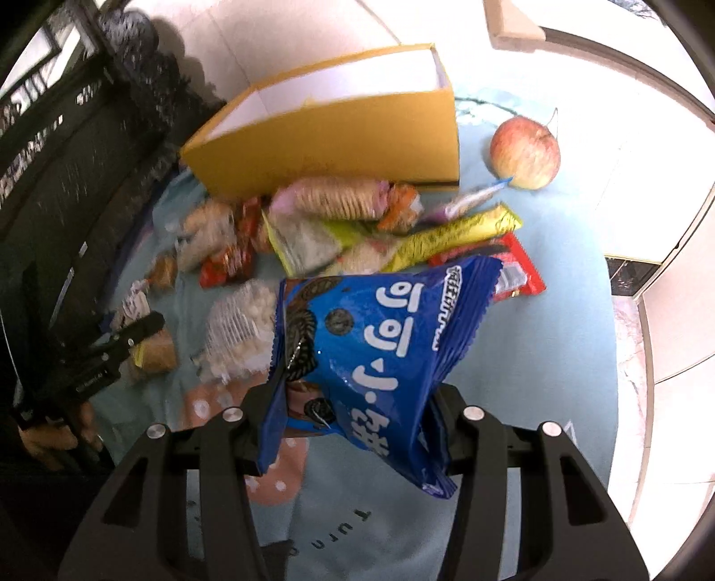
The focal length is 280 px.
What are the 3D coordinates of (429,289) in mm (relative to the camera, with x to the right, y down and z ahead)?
(25, -1, 89)

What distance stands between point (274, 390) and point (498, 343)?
170mm

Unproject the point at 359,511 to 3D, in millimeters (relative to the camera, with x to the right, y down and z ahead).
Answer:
(4, 161, 156)

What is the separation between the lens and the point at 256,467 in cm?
6.0

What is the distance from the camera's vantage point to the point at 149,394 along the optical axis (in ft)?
0.834

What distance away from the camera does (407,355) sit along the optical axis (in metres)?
0.083

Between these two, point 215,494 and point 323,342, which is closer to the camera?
point 215,494

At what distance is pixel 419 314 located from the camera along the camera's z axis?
0.284ft

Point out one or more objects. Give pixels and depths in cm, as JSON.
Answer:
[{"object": "yellow stick pack", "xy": [456, 232], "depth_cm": 21.5}, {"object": "yellow box", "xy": [339, 143], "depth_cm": 23.2}, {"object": "apple", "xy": [525, 152], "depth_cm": 19.5}, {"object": "blue cookie bag", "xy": [380, 339], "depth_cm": 8.8}, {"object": "red packet", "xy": [518, 272], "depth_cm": 18.9}]

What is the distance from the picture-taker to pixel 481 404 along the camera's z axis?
17.1 centimetres

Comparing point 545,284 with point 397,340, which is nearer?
point 397,340

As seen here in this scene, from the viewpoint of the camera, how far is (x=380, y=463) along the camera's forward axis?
6.79 inches

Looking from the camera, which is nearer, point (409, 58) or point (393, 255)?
point (393, 255)

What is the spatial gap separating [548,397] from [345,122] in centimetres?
27.7

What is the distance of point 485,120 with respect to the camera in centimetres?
31.8

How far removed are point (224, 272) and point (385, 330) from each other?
10.13 inches

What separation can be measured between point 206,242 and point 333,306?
9.94 inches

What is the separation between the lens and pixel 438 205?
10.49 inches
